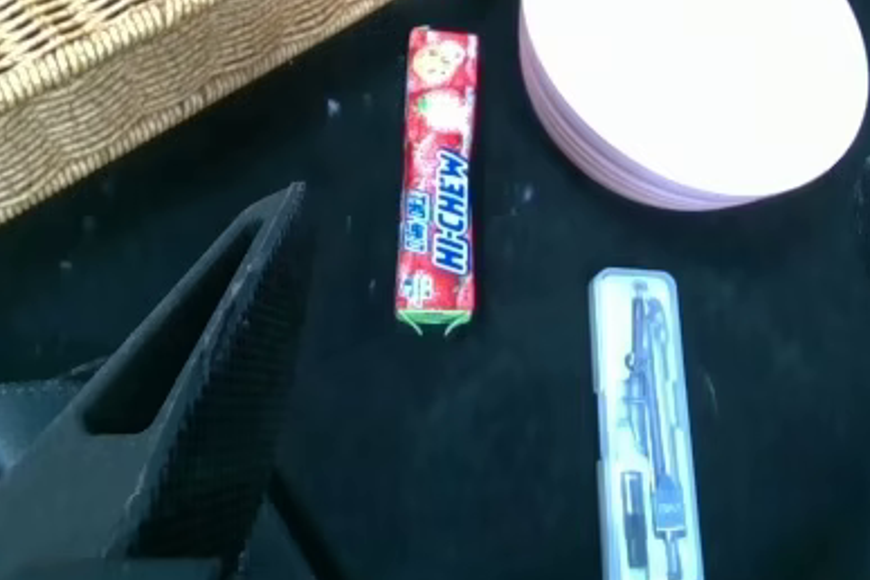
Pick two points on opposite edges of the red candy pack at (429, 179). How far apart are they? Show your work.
Real size ≈ 2.5 cm
Opposite edges: (406, 179), (469, 180)
Size in pixels = √((469 − 406)² + (180 − 179)²) = 63 px
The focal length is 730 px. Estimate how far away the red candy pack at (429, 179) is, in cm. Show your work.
Distance from the camera = focal length × real size / size in pixels = 730 × 2.5 / 63 = 29.0 cm
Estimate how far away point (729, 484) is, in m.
0.29
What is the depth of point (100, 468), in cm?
7.0
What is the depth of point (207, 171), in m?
0.28
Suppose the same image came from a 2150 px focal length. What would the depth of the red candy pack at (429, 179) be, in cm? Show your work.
Distance from the camera = focal length × real size / size in pixels = 2150 × 2.5 / 63 = 85.3 cm
